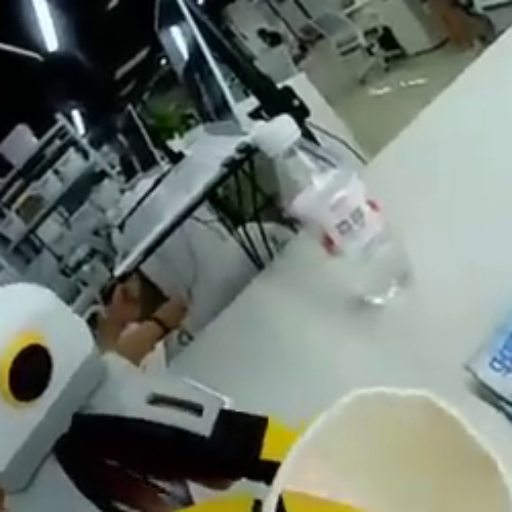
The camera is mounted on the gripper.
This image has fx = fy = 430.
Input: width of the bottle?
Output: roughly 2.2 inches
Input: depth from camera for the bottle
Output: roughly 11.9 inches
